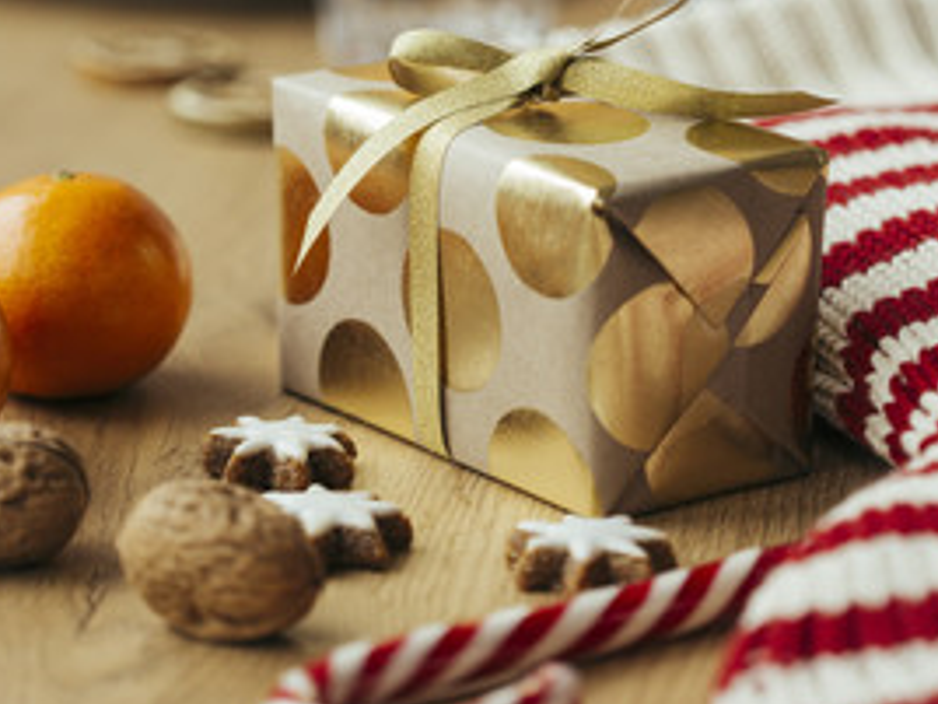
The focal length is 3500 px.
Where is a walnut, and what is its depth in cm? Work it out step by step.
Position in the image: (218, 562)
Edges: (124, 523), (313, 597)
Size in pixels = √((313 − 124)² + (597 − 523)²) = 203 px
True size ≈ 3.6 cm
Depth = focal length × true size ÷ size in pixels = 3500 × 3.6 ÷ 203 = 62.1 cm
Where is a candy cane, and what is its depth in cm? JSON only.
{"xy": [484, 660], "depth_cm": 60.9}
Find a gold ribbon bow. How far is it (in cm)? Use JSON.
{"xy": [484, 96], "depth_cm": 69.4}
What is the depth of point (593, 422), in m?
0.663
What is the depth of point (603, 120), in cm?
69.1
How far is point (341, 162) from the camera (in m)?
0.709
